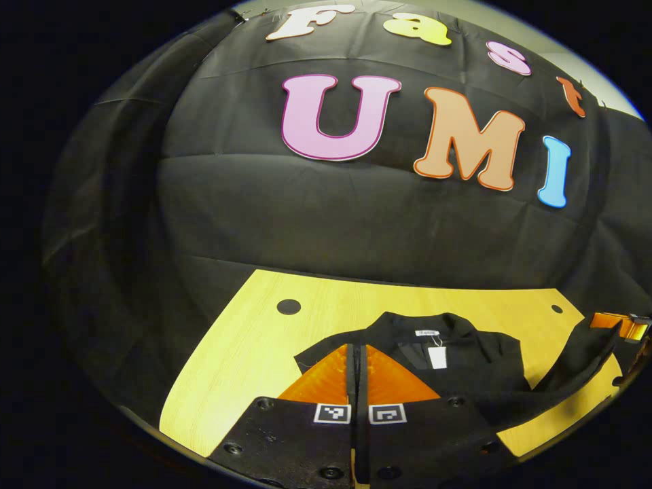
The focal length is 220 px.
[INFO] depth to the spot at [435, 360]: 29.7 centimeters.
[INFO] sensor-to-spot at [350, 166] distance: 49.4 centimeters.
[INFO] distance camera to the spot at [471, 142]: 40.2 centimeters.
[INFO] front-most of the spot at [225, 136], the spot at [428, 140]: The spot at [428, 140].
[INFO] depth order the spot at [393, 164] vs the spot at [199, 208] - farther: The spot at [199, 208].
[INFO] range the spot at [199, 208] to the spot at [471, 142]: 80.2 centimeters.
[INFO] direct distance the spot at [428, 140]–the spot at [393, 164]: 11.8 centimeters.
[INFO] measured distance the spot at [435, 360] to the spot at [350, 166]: 51.5 centimeters.
